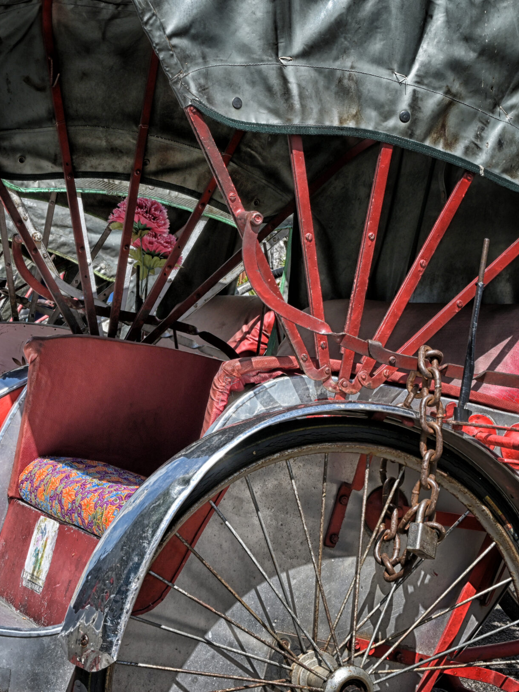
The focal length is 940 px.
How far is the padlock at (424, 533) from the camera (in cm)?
198.3
